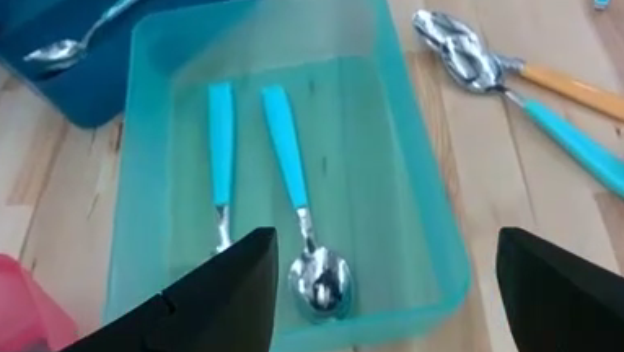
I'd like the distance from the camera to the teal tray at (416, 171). It's about 34.8 centimeters away.
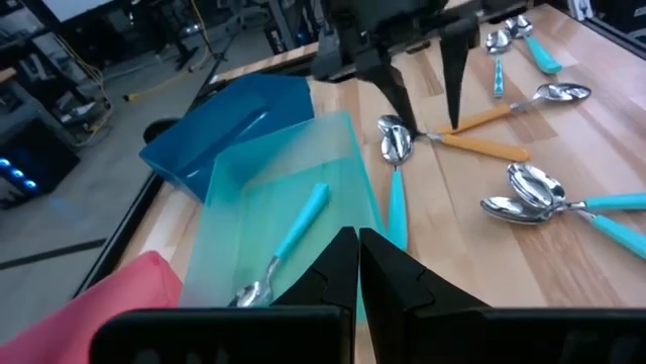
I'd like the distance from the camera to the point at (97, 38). It's about 458.9 centimeters away.
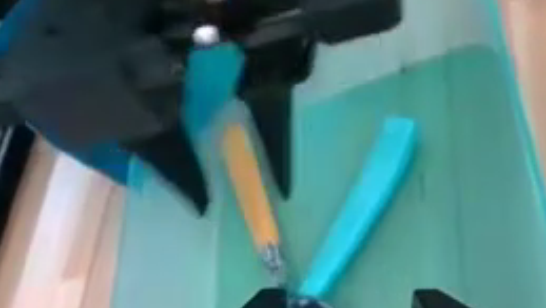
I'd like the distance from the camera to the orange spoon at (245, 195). It's about 36.8 centimeters away.
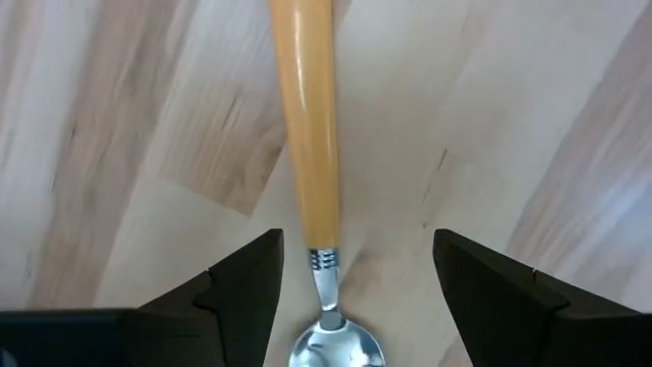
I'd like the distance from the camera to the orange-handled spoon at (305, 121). It's about 10.9 centimeters away.
